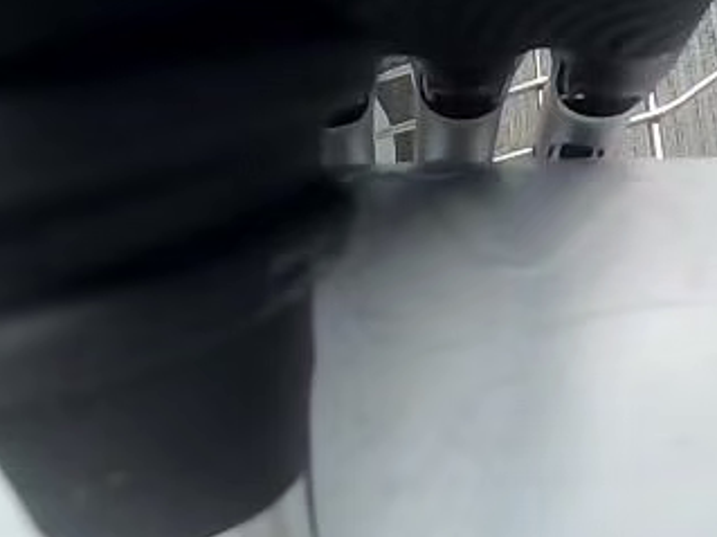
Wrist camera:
> camera to point (77, 477) distance pls
[cm] Return JSON.
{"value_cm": 5.8}
> Compare the depth of point (506, 192) and point (216, 185). Which is farther? Return JSON.
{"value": "point (506, 192)"}
> Please verify whether the lens is less than 20 centimeters from point (354, 353). Return JSON.
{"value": true}
> What is the distance between the camera and point (614, 531) in cm? Return JSON.
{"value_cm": 8.4}
> Tell me the distance between the camera and point (715, 392). [cm] Return JSON.
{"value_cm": 8.8}
